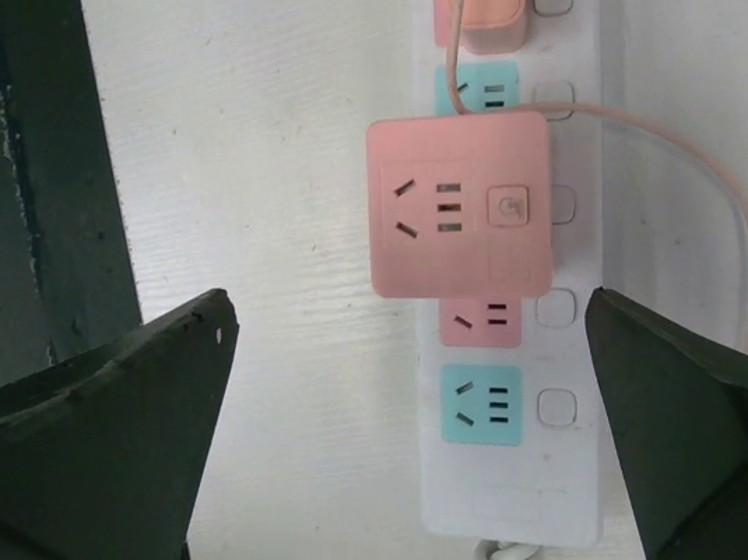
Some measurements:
> Measuring x from the photo's centre, increasing to the left, is the white power strip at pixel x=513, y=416's horizontal error positive or negative?
negative
> Is the horizontal gap from the white power strip to the left edge bigger than half the image width?
yes
> If the image is covered over from the bottom upward, is the white power strip hidden before the pink charger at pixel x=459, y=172?
yes
